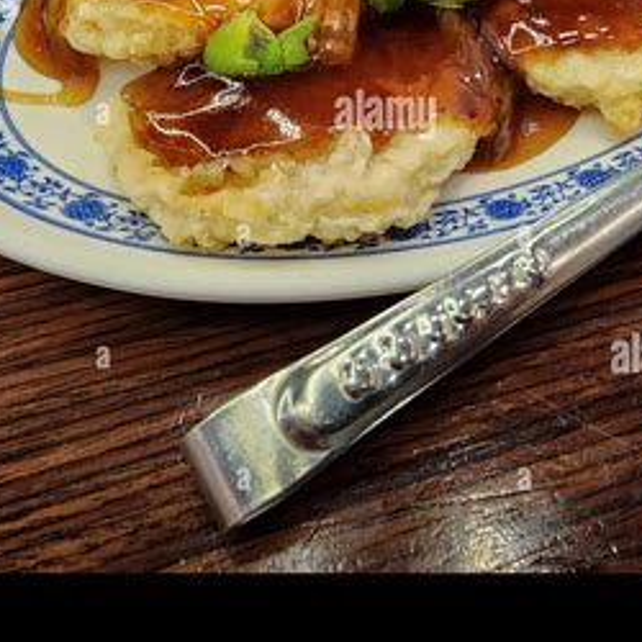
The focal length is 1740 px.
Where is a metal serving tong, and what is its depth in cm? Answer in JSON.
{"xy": [502, 288], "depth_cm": 39.0}
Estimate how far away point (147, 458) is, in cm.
38.9
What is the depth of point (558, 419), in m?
0.393
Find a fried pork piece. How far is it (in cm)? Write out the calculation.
Pixel: (309, 139)
Endpoints: (119, 181), (499, 93)
Apparent size = sqrt((499 - 119)**2 + (181 - 93)**2) = 390 px
Actual size ~ 9.4 cm
Depth = focal length * actual size / apparent size = 1740 * 9.4 / 390 = 41.9 cm
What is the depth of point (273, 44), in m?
0.419
